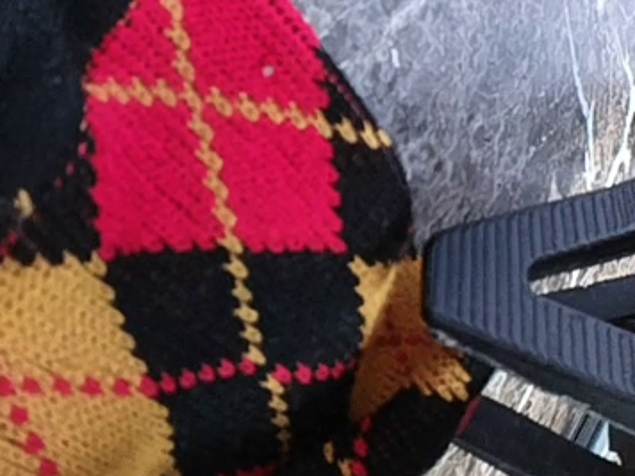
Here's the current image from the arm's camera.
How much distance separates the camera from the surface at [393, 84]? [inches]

4.3 in

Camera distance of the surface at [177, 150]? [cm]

6.4 cm

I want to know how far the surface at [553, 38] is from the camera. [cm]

16.3 cm

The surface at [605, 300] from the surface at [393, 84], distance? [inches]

2.6 in

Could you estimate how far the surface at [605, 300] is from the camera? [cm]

12.4 cm

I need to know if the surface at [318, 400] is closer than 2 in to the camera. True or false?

false

